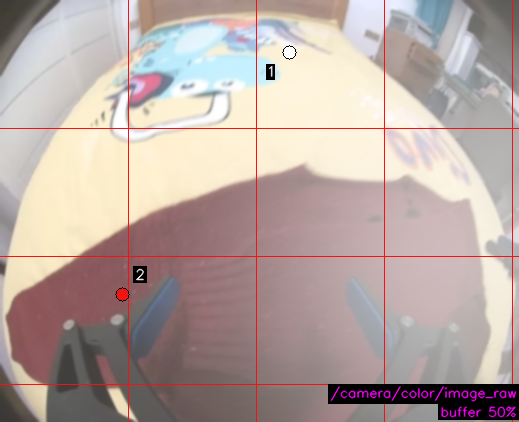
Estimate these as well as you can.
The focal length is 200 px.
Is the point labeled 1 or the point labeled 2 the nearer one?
point labeled 2
